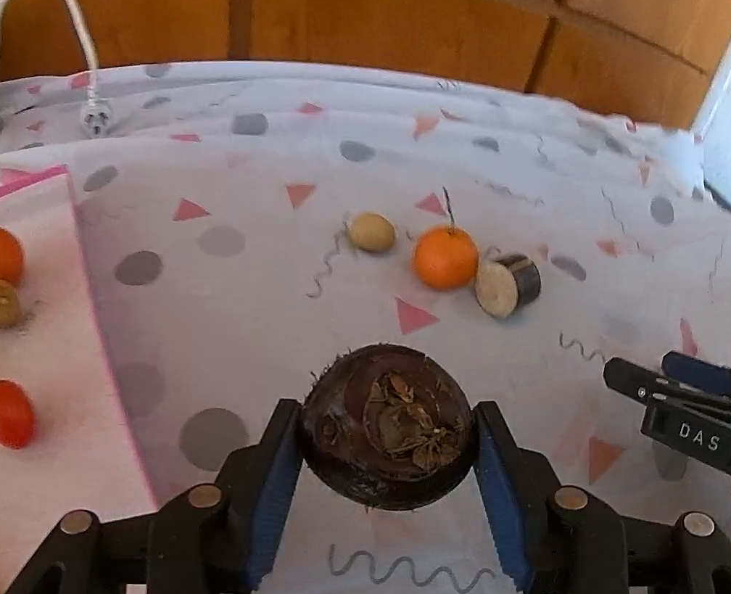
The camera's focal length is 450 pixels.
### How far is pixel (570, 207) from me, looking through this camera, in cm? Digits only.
38.4

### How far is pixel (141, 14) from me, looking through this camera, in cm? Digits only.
37.2

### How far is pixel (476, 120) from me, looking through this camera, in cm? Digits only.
48.0

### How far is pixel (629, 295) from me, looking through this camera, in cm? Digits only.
30.7

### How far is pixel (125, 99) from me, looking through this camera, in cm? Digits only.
39.7

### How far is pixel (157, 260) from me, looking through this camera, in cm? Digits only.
25.0

